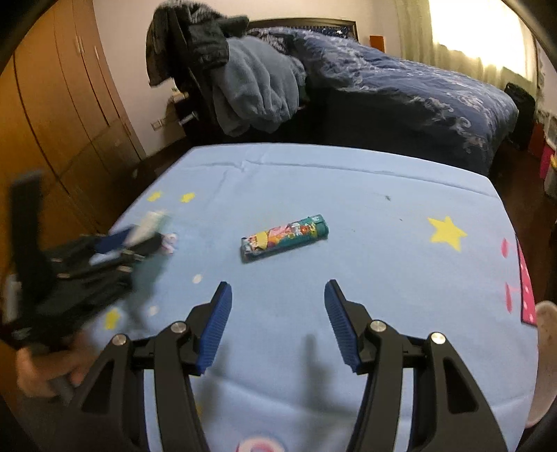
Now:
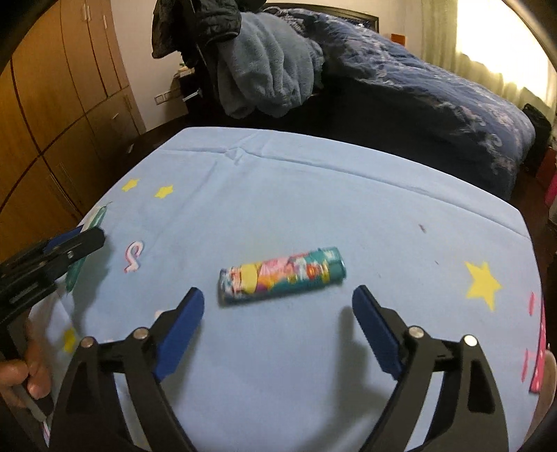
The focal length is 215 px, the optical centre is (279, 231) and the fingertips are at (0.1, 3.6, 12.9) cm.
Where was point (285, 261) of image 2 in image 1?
[285, 226]
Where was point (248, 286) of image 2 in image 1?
[261, 244]
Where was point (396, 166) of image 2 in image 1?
[368, 158]
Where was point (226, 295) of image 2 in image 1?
[247, 252]
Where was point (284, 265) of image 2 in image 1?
[285, 228]
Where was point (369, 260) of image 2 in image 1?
[345, 221]
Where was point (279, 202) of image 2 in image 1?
[278, 193]
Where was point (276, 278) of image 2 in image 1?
[280, 236]
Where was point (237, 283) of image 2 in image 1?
[254, 243]
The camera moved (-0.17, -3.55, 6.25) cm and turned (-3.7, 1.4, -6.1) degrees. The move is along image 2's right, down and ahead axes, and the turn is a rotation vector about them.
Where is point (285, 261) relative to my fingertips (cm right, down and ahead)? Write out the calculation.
In image 1: (285, 226)
Lens distortion: small
With the camera's turn undone = (285, 226) rotated by (3.7, -1.4, 6.1) degrees = (281, 212)
Parallax in y = 212 - 261 = -49 px
Pixels from centre = 212 - 231 = -19 px
Depth = (focal length · move down - pixels from centre · move ahead) / parallax = (215 · (-3.55) - (-19) · 6.25) / (-49) = (-763.25 - (-118.75)) / (-49) = -644.5 / (-49) = 13.2 cm
Right of the camera = (x - centre x) · depth / focal length = (285 - 279) · 13.2 / 215 = 0.4 cm
Down from the camera = (y - centre y) · depth / focal length = (261 - 231) · 13.2 / 215 = 1.8 cm
Offset = (right, down, depth) - fingertips = (0.4, 1.8, 13.2) - (0.1, 3.6, 12.9) = (0.3, -1.8, 0.3) cm
Between the fingers? maybe
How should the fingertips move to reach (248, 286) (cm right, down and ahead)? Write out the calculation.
In image 1: (261, 244)
Lens distortion: small
With the camera's turn undone = (261, 244) rotated by (3.7, -1.4, 6.1) degrees = (255, 228)
Parallax in y = 228 - 286 = -58 px
Pixels from centre = 228 - 231 = -3 px
Depth = (focal length · move down - pixels from centre · move ahead) / parallax = (215 · (-3.55) - (-3) · 6.25) / (-58) = (-763.25 - (-18.75)) / (-58) = -744.5 / (-58) = 12.8 cm
Right of the camera = (x - centre x) · depth / focal length = (248 - 279) · 12.8 / 215 = -1.8 cm
Down from the camera = (y - centre y) · depth / focal length = (286 - 231) · 12.8 / 215 = 3.3 cm
Offset = (right, down, depth) - fingertips = (-1.8, 3.3, 12.8) - (0.1, 3.6, 12.9) = (-1.9, -0.3, -0.1) cm
Between the fingers? maybe
